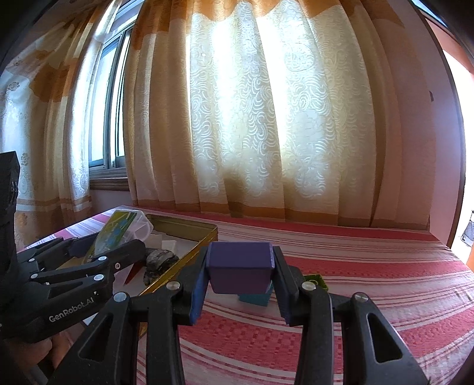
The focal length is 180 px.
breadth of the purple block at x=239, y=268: 37 millimetres
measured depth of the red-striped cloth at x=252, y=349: 145 millimetres
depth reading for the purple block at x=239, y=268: 94 millimetres
